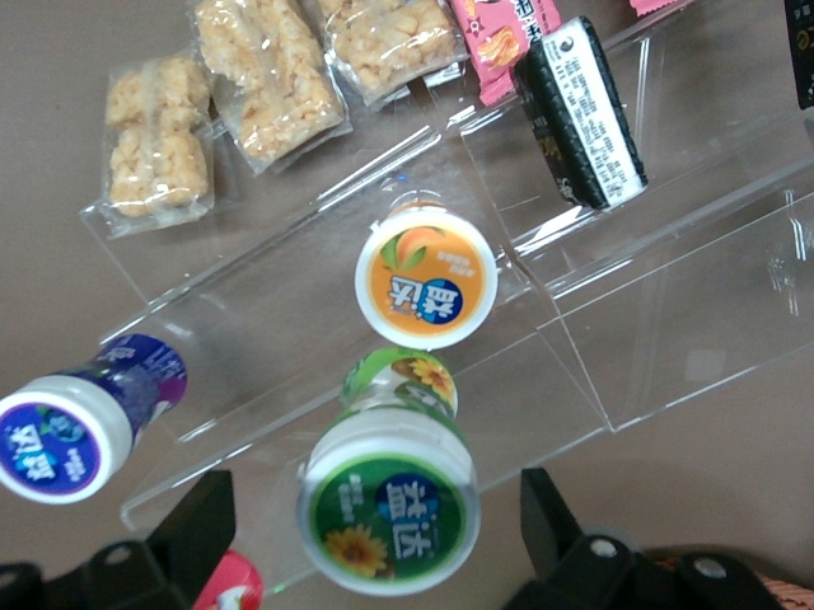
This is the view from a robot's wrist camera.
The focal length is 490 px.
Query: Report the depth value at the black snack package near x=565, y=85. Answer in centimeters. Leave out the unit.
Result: 19.4
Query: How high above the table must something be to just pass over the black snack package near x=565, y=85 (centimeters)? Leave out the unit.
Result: 14.4
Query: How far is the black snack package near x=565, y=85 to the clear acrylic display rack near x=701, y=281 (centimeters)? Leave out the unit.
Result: 23.0
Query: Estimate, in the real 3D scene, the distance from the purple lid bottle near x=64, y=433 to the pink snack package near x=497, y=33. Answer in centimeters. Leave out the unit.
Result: 28.3
